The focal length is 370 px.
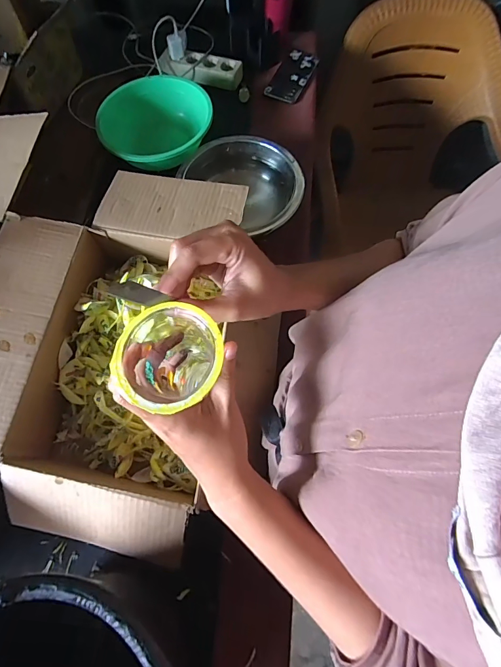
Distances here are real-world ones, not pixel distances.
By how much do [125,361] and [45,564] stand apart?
0.448 m

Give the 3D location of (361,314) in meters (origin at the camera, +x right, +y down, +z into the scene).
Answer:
(0.078, -0.019, 0.278)

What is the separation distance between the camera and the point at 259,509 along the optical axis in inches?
11.11

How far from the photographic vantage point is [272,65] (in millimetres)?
808

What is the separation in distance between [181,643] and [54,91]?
1020 millimetres

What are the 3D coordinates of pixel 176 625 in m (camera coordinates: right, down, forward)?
(-0.099, 0.357, 0.501)

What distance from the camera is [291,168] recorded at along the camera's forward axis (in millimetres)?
650

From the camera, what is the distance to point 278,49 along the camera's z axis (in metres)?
0.792

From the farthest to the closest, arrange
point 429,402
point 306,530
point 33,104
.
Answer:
point 33,104 → point 306,530 → point 429,402

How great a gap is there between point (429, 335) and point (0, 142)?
27.80 inches

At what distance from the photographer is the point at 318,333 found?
1.093 feet

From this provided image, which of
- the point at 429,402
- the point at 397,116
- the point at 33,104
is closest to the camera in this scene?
the point at 429,402

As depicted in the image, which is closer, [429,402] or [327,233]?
[429,402]

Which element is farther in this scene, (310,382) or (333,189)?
(333,189)

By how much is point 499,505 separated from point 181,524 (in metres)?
0.349

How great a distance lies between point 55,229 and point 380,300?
1.565ft

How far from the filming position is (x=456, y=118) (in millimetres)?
1107

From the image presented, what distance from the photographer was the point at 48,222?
0.508m

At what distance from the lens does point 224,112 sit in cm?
80.4

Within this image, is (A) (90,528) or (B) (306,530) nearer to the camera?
(B) (306,530)

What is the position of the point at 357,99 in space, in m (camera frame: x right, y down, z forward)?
(0.307, -0.704, 1.038)

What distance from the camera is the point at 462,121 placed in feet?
3.640

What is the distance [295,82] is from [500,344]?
0.850m
